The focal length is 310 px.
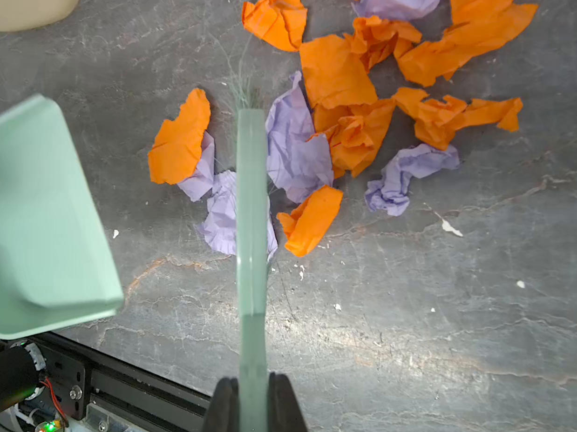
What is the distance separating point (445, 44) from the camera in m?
0.239

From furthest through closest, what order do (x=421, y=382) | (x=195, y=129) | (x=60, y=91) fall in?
(x=60, y=91) > (x=195, y=129) > (x=421, y=382)

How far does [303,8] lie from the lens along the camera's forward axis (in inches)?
10.70

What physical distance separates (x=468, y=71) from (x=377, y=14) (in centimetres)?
7.8

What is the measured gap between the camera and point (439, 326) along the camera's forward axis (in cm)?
25.2

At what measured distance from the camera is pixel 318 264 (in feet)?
0.909

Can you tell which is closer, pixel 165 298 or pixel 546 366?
pixel 546 366

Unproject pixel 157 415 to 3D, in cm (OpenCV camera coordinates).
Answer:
(-14.4, 20.4, 32.7)

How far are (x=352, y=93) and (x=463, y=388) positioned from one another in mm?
225

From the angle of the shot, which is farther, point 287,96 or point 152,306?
point 152,306

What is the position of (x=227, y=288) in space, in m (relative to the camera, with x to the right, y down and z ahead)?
(-0.061, 0.066, 0.301)

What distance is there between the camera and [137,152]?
1.073 ft

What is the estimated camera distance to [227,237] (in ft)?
0.978

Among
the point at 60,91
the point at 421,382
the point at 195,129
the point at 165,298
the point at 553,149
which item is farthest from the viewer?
the point at 60,91

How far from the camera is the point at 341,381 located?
0.273 m

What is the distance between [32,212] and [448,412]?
34.5 centimetres

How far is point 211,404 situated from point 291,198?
21.2cm

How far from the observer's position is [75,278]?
21.4cm

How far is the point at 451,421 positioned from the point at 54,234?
32.5 centimetres

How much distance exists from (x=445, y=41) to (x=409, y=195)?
0.348 feet

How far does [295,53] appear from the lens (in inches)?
10.99

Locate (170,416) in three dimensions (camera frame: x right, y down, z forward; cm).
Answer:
(-12.7, 20.1, 32.1)
